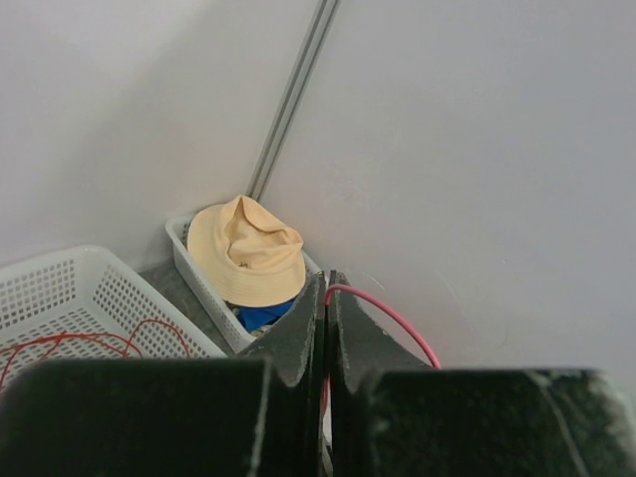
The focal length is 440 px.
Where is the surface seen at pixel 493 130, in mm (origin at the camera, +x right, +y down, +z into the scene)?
(286, -177, 693)

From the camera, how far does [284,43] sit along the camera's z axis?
0.810 metres

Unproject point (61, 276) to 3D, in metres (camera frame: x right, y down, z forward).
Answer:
(-0.420, 0.063, 0.723)

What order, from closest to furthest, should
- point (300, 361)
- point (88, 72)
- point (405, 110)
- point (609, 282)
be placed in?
point (300, 361) < point (88, 72) < point (609, 282) < point (405, 110)

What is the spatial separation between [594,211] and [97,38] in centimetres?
74.1

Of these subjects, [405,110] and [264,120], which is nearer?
[405,110]

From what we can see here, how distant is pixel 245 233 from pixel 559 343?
612 mm

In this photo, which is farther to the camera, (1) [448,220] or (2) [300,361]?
(1) [448,220]

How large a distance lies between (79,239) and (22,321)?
0.152 m

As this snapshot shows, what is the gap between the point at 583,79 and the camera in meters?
0.603

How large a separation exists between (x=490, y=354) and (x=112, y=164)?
730 mm

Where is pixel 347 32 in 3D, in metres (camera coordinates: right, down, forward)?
(0.057, -0.389, 0.808)

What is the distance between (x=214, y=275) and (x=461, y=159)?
495 millimetres

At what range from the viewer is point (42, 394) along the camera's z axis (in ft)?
0.107

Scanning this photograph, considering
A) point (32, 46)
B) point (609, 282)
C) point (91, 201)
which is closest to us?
point (32, 46)

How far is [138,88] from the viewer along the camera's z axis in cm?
65.3

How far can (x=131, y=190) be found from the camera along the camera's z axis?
770 mm

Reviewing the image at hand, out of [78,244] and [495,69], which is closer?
[495,69]

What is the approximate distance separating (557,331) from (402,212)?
1.096ft

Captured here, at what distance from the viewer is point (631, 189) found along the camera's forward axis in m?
0.599

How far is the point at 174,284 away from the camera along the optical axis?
35.43 inches

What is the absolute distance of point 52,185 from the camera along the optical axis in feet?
2.144

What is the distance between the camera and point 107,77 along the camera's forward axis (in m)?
0.609
